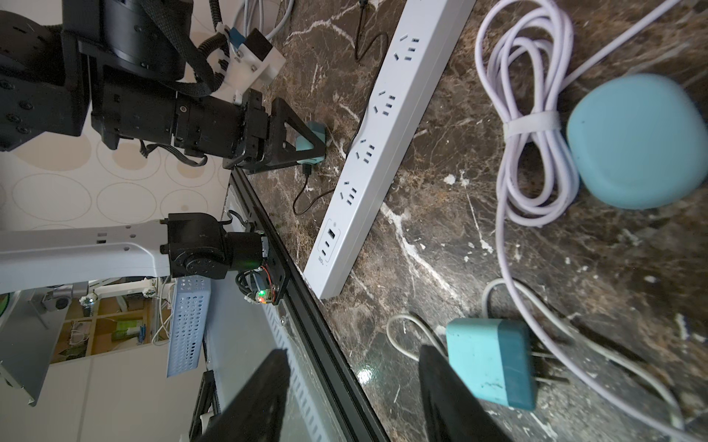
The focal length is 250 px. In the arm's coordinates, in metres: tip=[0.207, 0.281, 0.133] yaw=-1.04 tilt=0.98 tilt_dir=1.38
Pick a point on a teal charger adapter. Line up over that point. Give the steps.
Teal charger adapter: pixel (488, 344)
Spot straight below the gripper: (482, 311)
Error right in the picture ≈ 0.013 m
Error up in the picture ≈ -0.012 m
Picture right, in the arm's axes = (cos(yaw), sin(yaw)) = (cos(-1.04), sin(-1.04)) = (0.506, -0.862)
Picture up, in the arm's axes = (-sin(yaw), cos(yaw)) = (0.862, 0.506)
Move = error right × picture right + error up × picture up = 0.013 × (0.506, -0.862) + (-0.012) × (0.862, 0.506) = (-0.004, -0.017) m
Goal = tip + move = (0.207, 0.281) + (-0.004, -0.017) = (0.203, 0.264) m
Length of the move = √((-0.004)² + (-0.017)²) = 0.017 m
Lined up to begin with (within 0.02 m)? 0.017 < 0.02, so yes
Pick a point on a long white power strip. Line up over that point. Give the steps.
Long white power strip: pixel (431, 22)
Spot straight below the gripper: (482, 311)
Error right in the picture ≈ -0.013 m
Error up in the picture ≈ 0.200 m
Picture right, in the arm's axes = (cos(yaw), sin(yaw)) = (cos(-1.04), sin(-1.04)) = (0.506, -0.862)
Picture up, in the arm's axes = (-sin(yaw), cos(yaw)) = (0.862, 0.506)
Move = error right × picture right + error up × picture up = -0.013 × (0.506, -0.862) + 0.200 × (0.862, 0.506) = (0.166, 0.112) m
Goal = tip + move = (0.207, 0.281) + (0.166, 0.112) = (0.373, 0.393) m
Length of the move = √(0.166² + 0.112²) = 0.200 m
Lined up to begin with (within 0.02 m)? 0.200 ≥ 0.02, so no
